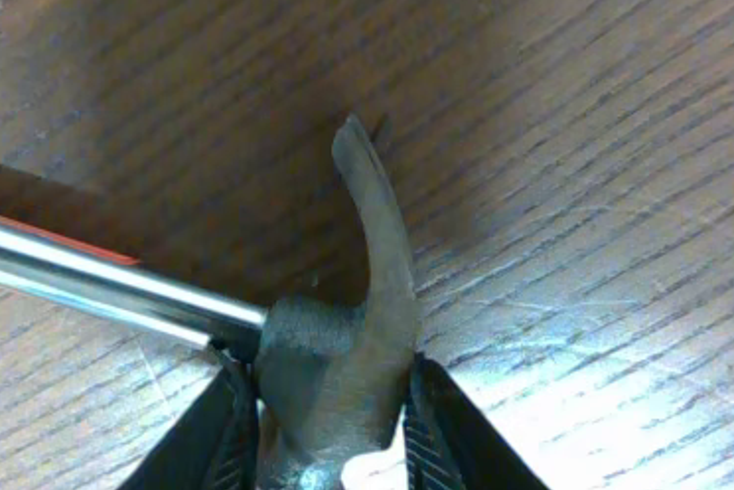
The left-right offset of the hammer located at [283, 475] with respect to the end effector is 0.6cm to the left.
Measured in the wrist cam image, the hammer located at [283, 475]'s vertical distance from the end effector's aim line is 0.7cm down.
